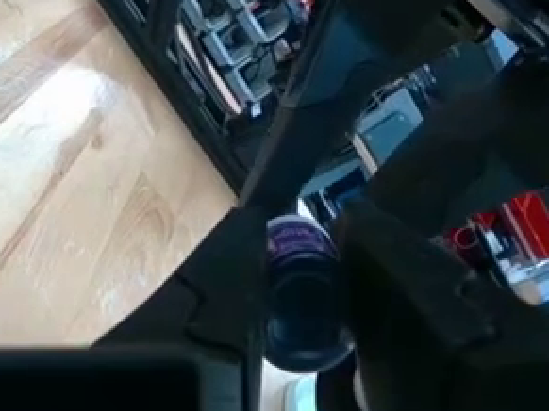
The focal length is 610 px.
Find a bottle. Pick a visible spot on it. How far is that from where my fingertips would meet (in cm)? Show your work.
Where the fingertips would meet: at (301, 221), depth: about 10.9 cm
Bottle: at (308, 342), depth: about 9.3 cm
Ahead = object depth - fingertip depth = 9.3 - 10.9 = -1.6 cm
Right of the fingertips: about 0.0 cm
Down from the fingertips: about 1.6 cm
Total distance = sqrt(ahead^2 + right^2 + down^2) = sqrt((-1.6)^2 + 0.0^2 + 1.6^2) = 2.3 cm
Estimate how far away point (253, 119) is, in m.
0.59
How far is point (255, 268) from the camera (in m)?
0.08
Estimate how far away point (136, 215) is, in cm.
40.8
